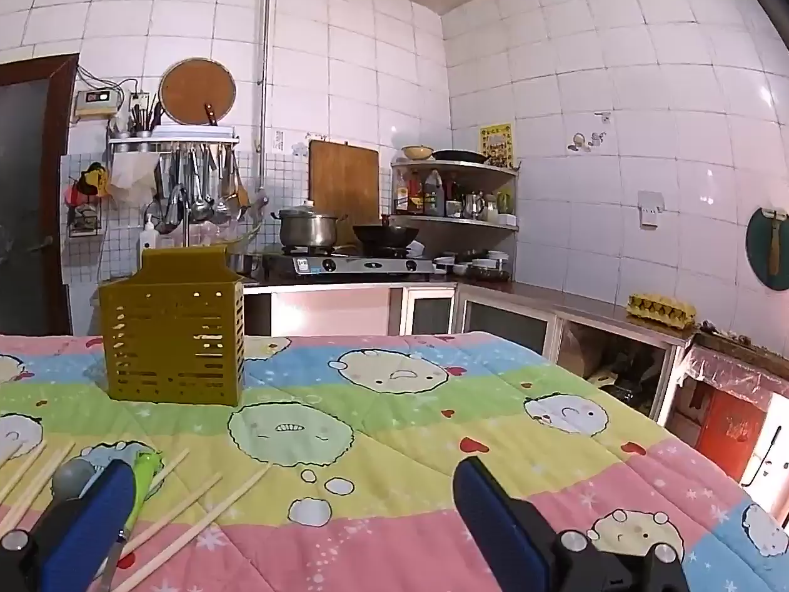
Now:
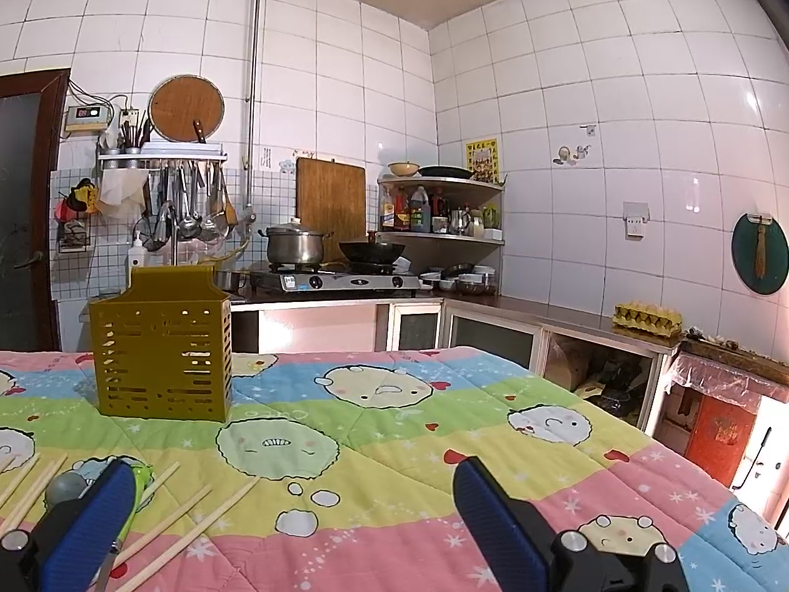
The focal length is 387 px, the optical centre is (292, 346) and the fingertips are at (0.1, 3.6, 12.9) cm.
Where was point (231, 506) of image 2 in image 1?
[242, 494]
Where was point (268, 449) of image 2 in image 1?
[281, 435]
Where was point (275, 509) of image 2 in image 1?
[288, 497]
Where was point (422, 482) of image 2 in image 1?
[439, 471]
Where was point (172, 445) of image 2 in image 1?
[183, 430]
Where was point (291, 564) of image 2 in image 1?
[303, 556]
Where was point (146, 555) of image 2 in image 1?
[155, 545]
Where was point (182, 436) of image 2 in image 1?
[193, 421]
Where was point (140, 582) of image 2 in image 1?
[148, 573]
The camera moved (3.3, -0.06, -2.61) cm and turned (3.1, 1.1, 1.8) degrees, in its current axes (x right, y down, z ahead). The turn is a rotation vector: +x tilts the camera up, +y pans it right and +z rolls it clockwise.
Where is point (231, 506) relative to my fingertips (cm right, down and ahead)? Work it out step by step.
Match in image 1: (242, 494)
Lens distortion: too large to triangulate
Depth ~ 26.1 cm
Right of the camera ~ -4.4 cm
Down from the camera ~ 11.6 cm
Offset = (right, down, depth) - fingertips = (-4.4, 11.6, 26.1) - (0.1, 3.6, 12.9) = (-4.5, 8.0, 13.2) cm
Is that point where the fingertips would close? no
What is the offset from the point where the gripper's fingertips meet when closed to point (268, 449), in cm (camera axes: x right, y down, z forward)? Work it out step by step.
Match in image 1: (281, 435)
Lens distortion: small
Corrected for the turn = (281, 435) rotated by (-3.1, -1.1, -1.8) degrees = (277, 458)
Disparity in x = 277 - 268 = 9 px, too small to triangulate
Depth ~ 34.0 cm
Right of the camera ~ -2.1 cm
Down from the camera ~ 9.3 cm
Offset = (right, down, depth) - fingertips = (-2.1, 9.3, 34.0) - (0.1, 3.6, 12.9) = (-2.2, 5.7, 21.1) cm
Is that point where the fingertips would close? no
